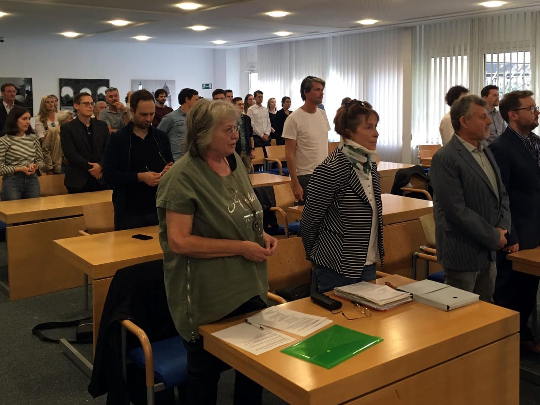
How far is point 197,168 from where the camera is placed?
2.23 meters

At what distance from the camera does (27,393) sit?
350 cm

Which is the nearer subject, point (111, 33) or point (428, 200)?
point (428, 200)

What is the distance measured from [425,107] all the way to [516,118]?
821 centimetres

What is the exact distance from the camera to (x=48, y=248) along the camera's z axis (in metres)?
5.32

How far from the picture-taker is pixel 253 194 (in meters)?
2.40

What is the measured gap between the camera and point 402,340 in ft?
6.97

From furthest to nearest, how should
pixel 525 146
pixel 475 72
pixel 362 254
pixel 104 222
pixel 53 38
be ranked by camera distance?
pixel 53 38
pixel 475 72
pixel 104 222
pixel 525 146
pixel 362 254

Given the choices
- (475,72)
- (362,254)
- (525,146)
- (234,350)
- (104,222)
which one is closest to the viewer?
(234,350)

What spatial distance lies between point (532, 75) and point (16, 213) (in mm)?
7994

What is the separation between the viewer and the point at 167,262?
229cm

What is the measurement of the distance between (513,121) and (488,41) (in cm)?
728

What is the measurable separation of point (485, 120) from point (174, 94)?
1311cm

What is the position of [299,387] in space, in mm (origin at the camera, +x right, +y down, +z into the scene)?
(86, 541, 1778)

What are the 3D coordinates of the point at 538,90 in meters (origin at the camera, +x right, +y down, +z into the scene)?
(4.25, -1.77, 9.53)

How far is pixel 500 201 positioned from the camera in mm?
3205

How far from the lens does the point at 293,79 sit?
1419cm

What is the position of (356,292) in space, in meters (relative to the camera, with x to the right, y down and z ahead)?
(0.37, 0.38, 2.56)

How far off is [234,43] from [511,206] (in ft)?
38.4

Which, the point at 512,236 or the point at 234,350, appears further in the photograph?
the point at 512,236

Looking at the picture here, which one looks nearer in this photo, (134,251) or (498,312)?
(498,312)

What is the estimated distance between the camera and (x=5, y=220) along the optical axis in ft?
16.3

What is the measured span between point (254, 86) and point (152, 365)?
13.6 metres
